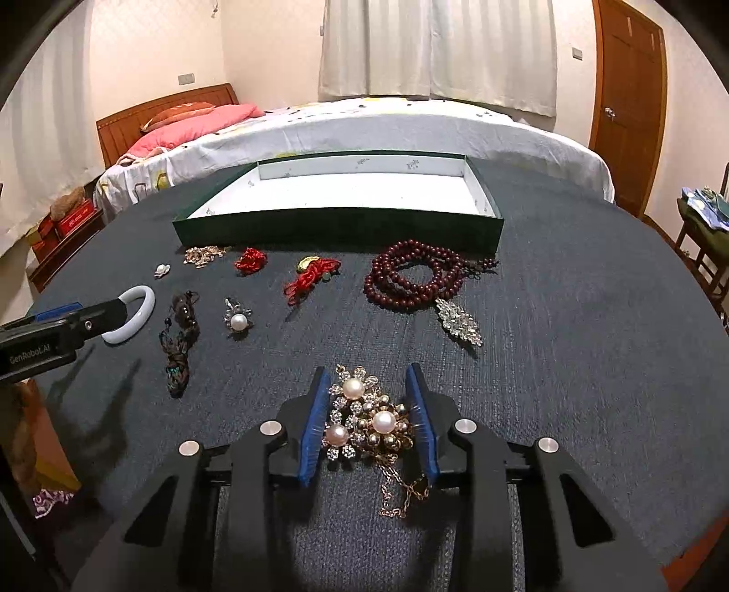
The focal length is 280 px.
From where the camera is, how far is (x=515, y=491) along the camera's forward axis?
0.090 metres

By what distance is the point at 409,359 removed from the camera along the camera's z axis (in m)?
0.150

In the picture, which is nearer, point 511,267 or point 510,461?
point 510,461

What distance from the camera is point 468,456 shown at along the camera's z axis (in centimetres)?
6.7

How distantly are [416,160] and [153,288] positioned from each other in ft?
1.199

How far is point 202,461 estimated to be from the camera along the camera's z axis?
60mm

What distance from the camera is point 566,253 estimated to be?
8.56 inches

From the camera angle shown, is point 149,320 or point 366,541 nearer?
point 366,541

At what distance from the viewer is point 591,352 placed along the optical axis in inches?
5.43

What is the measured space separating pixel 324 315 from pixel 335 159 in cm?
29.7

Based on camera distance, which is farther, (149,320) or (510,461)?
(149,320)

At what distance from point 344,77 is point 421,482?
2.172 meters

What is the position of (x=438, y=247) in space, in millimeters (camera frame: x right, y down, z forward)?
(54, -44, 208)

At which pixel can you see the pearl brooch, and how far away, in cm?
(365, 419), 11.6 cm

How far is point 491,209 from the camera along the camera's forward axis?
228 mm

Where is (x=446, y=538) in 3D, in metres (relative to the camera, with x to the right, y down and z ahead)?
(0.032, 0.095, 0.081)

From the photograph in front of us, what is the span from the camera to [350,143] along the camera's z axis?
0.583m

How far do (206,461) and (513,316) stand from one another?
0.596ft
